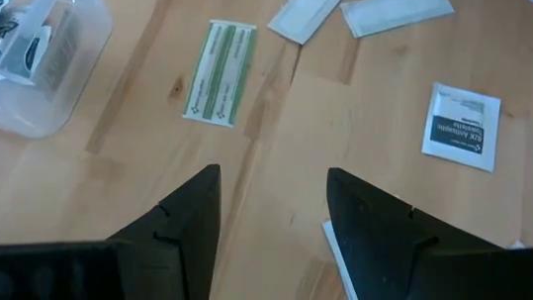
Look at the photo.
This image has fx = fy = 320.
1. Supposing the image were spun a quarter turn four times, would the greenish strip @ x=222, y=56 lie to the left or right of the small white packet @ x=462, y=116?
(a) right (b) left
b
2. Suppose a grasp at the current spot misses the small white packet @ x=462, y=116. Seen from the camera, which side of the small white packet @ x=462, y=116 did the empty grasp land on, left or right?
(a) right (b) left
b
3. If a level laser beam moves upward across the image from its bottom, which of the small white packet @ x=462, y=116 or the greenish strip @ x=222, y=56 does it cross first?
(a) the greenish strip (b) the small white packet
b
